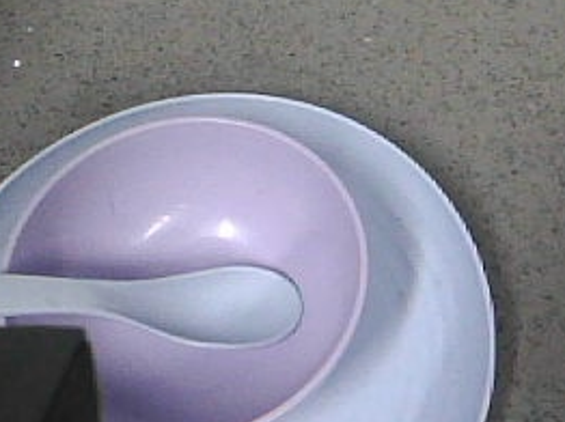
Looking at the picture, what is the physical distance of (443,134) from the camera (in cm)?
48.4

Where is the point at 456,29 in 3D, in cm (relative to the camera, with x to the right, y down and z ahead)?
(8.5, -8.9, 51.6)

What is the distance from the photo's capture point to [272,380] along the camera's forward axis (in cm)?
41.3

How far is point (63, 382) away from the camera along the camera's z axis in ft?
0.333

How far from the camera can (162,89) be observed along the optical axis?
0.510 meters

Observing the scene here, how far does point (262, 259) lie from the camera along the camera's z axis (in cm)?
44.4

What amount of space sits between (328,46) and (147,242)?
13.8 cm

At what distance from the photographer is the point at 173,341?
418 millimetres

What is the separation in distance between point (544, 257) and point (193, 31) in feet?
0.670

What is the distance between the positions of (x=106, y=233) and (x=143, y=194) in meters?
0.021

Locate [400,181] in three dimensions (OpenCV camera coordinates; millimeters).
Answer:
(49, -12, 443)

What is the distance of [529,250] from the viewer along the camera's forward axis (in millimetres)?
450

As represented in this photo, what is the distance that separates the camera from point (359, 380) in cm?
42.1

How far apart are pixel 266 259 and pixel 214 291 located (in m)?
0.025

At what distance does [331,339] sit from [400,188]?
7.9cm

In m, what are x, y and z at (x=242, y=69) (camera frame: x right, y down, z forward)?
(-0.019, -0.068, 0.512)

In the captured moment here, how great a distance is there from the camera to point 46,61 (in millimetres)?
524

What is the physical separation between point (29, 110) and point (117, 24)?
0.203 feet
